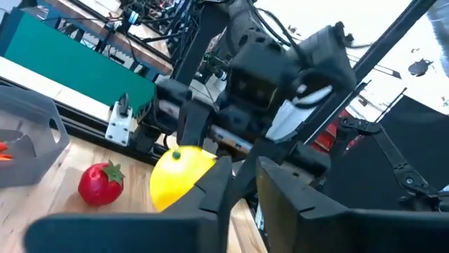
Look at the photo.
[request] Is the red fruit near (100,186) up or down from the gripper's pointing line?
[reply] Move the gripper down.
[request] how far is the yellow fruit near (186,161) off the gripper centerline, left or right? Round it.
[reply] Looks like 4 centimetres to the left.
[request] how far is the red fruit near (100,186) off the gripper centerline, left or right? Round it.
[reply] Looks like 21 centimetres to the left.
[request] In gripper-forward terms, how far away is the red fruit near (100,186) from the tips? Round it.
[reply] Something like 21 centimetres.
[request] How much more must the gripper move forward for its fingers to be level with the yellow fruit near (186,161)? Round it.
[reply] Approx. 4 centimetres.
